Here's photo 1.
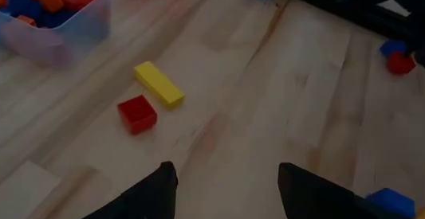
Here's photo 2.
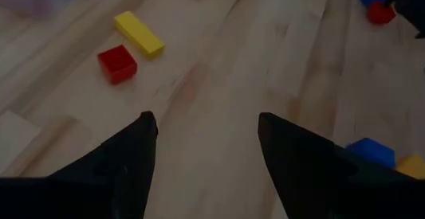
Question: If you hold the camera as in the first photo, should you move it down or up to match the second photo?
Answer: down

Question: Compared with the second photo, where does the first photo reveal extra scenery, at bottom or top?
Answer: top

